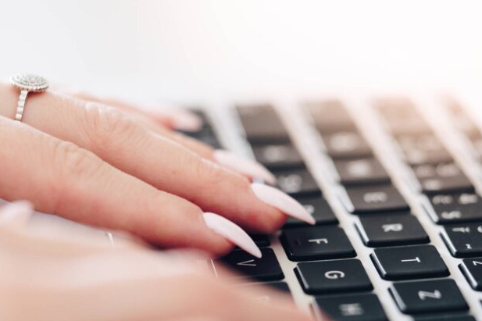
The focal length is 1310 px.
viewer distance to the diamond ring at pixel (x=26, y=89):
0.295 m
